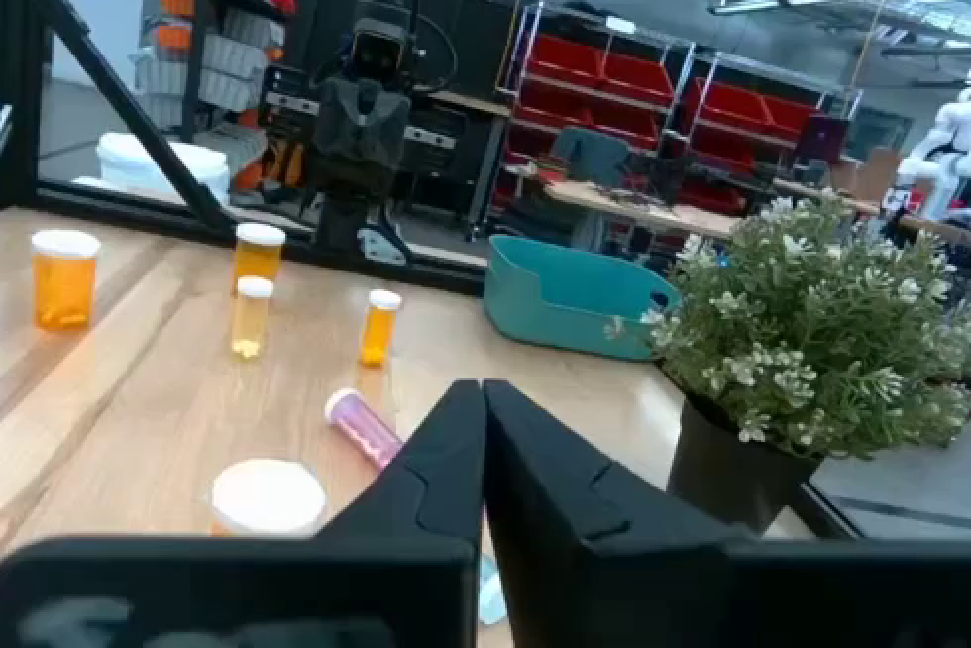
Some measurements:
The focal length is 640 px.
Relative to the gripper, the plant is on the right.
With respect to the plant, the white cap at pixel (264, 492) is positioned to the left in the frame.
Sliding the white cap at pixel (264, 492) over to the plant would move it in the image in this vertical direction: up.
